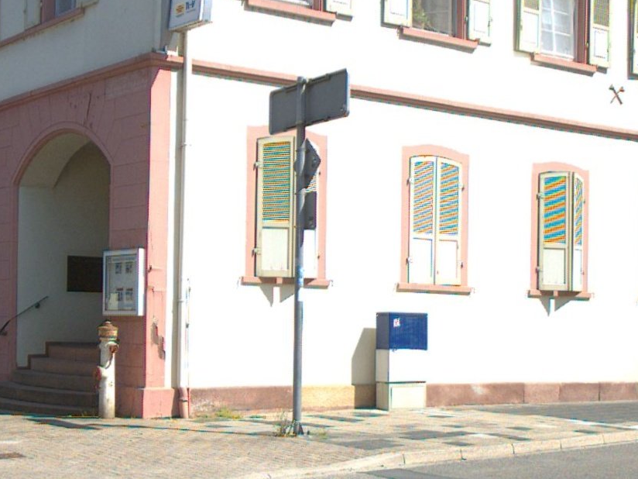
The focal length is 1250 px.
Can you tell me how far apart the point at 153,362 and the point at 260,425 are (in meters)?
1.65

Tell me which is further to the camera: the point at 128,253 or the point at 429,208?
the point at 429,208

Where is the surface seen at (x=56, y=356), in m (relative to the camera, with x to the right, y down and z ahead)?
(-4.13, 1.75, 19.43)

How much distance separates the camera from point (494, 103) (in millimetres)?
20364

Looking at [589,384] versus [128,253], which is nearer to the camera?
[128,253]

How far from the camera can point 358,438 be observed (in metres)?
14.7

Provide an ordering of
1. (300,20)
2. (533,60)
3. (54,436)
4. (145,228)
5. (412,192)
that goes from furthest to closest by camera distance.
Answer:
(533,60) → (412,192) → (300,20) → (145,228) → (54,436)

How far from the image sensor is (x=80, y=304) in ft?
67.2

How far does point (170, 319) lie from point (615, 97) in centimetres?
970

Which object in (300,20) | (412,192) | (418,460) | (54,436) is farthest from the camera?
(412,192)

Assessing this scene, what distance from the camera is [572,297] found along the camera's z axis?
21.3 m

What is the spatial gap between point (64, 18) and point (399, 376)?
7.24 meters

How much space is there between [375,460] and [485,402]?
24.6ft

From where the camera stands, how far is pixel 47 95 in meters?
18.9

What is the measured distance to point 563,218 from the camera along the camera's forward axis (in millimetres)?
21043

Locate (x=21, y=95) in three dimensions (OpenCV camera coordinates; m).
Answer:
(-4.74, -2.17, 19.84)

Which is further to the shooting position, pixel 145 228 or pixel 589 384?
pixel 589 384

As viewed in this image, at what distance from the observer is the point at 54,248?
796 inches

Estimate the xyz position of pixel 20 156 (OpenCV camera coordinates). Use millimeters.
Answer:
(-4732, -1248, 19742)

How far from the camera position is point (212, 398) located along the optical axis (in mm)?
16861

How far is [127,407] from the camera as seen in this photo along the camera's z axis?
16.6m

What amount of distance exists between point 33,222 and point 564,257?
8743 mm

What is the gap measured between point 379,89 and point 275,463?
7.76 metres
